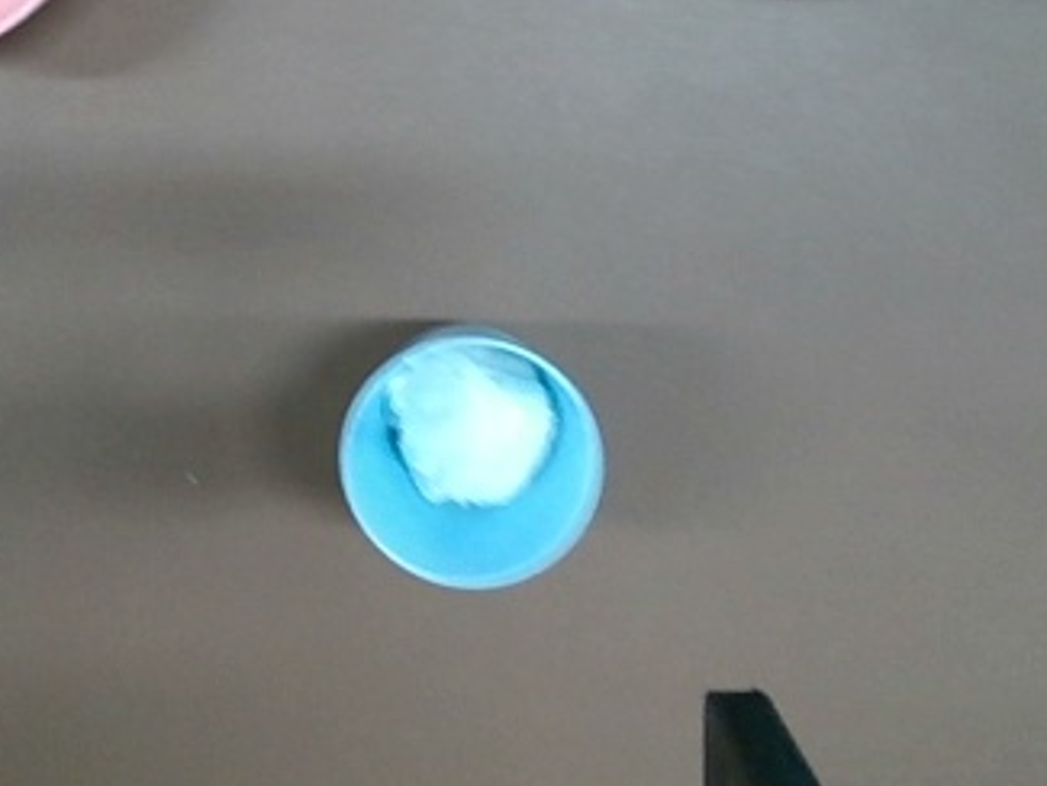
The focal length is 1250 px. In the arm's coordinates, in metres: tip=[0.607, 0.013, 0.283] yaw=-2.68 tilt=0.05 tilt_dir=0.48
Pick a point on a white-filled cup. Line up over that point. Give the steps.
White-filled cup: pixel (471, 459)
Spot straight below the gripper: (419, 339)
Gap right in the image: about 0.018 m
Gap up in the image: about -0.039 m
Image right, in the arm's axes = (cos(yaw), sin(yaw)) = (cos(-2.68), sin(-2.68)) = (-0.895, -0.445)
Image up, in the arm's axes = (-sin(yaw), cos(yaw)) = (0.445, -0.895)
Move = gap right * image right + gap up * image up = 0.018 * (-0.895, -0.445) + (-0.039) * (0.445, -0.895) = (-0.033, 0.027) m
Goal = tip + move = (0.607, 0.013) + (-0.033, 0.027) = (0.574, 0.040) m
Length of the move = sqrt((-0.033)^2 + 0.027^2) = 0.043 m
Lined up before moving (within 0.02 m)? 0.043 >= 0.02, so no
